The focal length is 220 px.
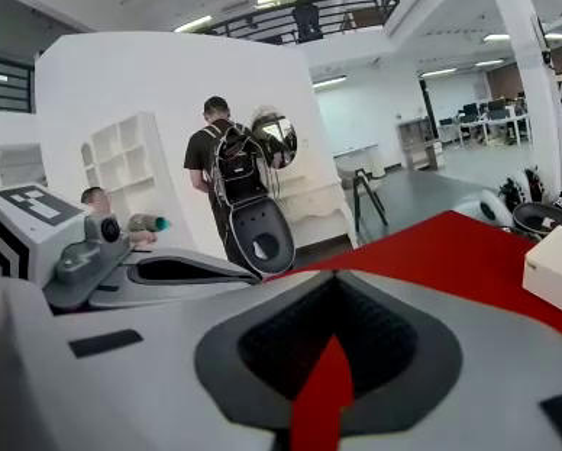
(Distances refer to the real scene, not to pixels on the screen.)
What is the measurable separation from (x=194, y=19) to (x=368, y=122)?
20.482ft

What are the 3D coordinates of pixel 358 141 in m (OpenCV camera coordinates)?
(1.629, -1.782, 4.256)

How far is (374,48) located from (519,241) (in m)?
3.857

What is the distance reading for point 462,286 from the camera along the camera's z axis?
36.9 centimetres

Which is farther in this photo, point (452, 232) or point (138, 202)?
point (138, 202)

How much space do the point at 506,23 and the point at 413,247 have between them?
2.170m

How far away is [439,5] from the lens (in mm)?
1226

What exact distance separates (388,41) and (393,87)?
4.497ft

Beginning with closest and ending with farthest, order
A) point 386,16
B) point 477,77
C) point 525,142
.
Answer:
point 386,16 < point 525,142 < point 477,77

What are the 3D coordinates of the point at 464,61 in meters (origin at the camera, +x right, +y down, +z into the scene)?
(4.447, -3.949, 3.183)

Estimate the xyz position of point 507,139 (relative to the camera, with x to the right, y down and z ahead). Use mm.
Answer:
(5782, -1909, 3439)

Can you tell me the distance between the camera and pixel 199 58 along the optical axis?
1.834 metres

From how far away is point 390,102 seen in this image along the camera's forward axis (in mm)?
3849

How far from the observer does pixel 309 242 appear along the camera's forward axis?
2304 mm

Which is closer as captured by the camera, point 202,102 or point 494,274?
point 494,274

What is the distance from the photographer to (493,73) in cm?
324.3

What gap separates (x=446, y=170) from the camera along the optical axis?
3518 mm

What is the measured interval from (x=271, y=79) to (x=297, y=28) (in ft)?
7.720

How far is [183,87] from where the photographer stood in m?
1.946

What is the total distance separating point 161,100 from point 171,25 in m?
6.230

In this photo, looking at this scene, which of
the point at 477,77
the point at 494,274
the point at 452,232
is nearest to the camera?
the point at 494,274

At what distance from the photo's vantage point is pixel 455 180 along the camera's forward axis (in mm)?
2562

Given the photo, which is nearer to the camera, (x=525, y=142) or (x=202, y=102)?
(x=202, y=102)
